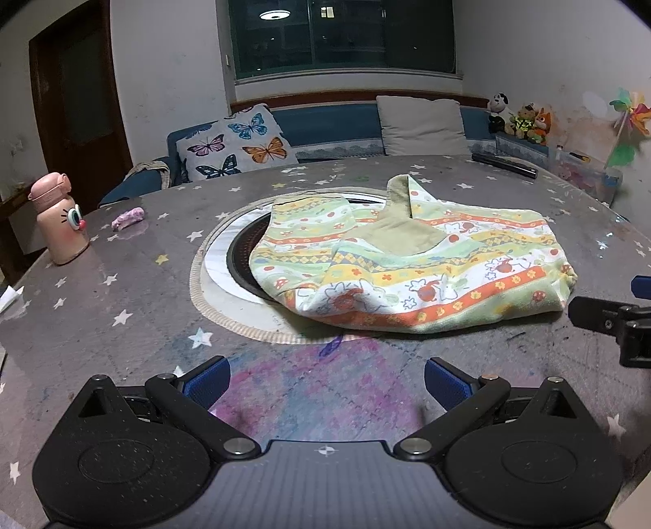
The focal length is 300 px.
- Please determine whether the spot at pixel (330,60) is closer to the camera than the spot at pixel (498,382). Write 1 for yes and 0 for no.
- 0
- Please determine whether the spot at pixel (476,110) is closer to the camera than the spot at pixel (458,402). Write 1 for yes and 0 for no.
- 0
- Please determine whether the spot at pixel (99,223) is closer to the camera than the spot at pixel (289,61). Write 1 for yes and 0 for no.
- 1
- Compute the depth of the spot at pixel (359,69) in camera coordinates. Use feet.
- The camera is 6.9 feet from the spot at pixel (359,69).
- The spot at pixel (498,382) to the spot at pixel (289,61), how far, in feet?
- Approximately 9.4 feet.
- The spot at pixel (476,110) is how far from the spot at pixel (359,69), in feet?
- About 3.5 feet, straight-line.
